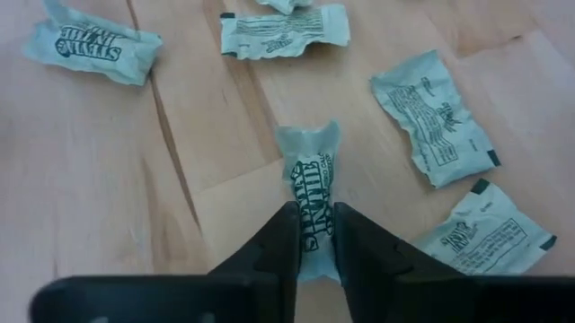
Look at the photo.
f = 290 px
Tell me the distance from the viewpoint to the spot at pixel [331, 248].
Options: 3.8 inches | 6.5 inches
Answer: 3.8 inches
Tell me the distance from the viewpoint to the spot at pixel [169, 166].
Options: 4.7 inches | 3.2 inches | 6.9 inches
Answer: 4.7 inches
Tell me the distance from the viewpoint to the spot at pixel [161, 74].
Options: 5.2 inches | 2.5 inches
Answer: 5.2 inches
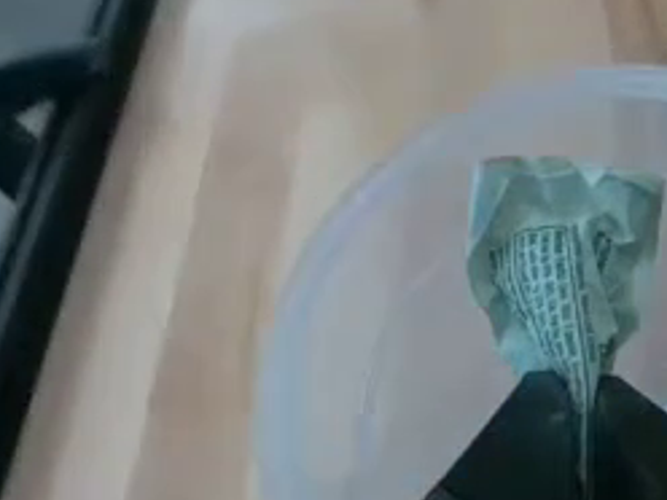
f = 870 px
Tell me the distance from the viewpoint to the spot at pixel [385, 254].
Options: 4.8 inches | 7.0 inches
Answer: 7.0 inches
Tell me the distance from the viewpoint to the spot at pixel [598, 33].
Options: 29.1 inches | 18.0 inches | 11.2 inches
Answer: 11.2 inches
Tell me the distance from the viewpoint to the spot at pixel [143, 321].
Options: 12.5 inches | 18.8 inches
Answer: 12.5 inches
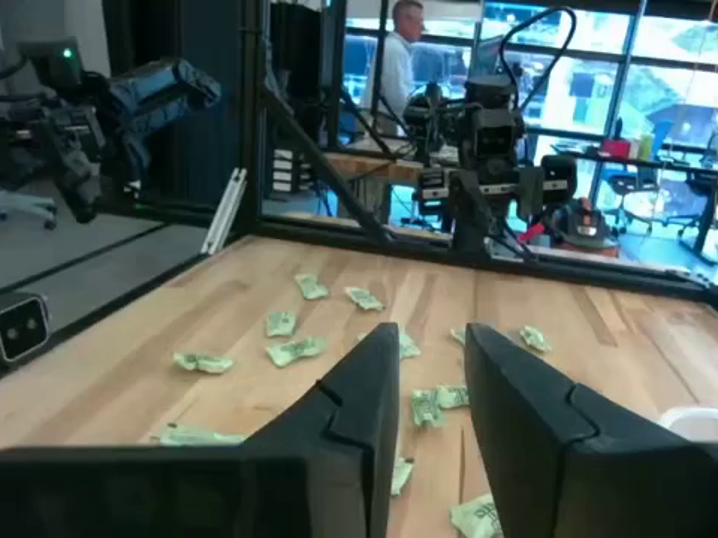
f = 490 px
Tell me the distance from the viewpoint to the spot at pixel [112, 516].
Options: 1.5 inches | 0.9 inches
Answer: 1.5 inches
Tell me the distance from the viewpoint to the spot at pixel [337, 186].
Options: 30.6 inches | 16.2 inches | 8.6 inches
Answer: 30.6 inches
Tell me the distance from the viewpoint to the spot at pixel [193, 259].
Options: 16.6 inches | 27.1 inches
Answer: 27.1 inches
